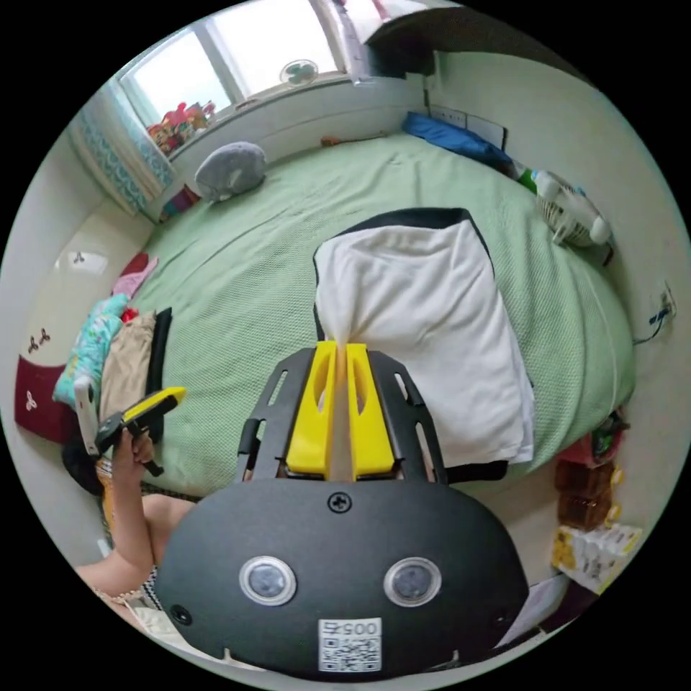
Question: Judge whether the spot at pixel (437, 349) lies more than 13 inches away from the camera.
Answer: no

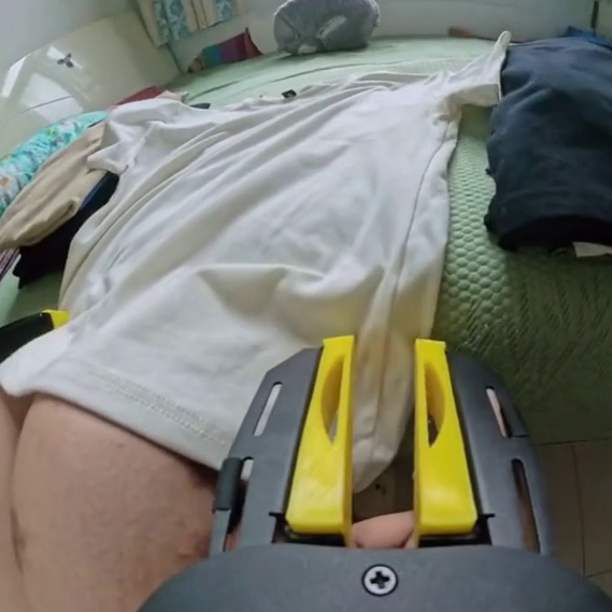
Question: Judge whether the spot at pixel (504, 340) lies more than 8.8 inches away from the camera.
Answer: no

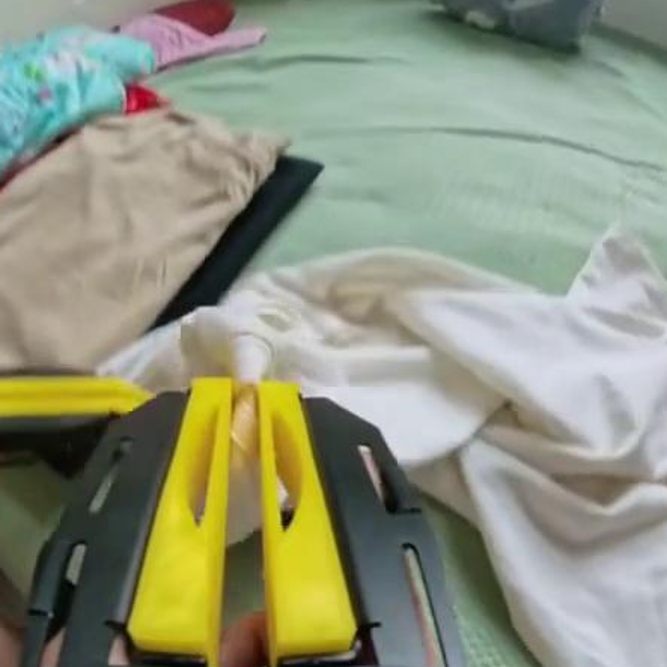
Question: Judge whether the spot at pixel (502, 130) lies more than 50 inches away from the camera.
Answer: no

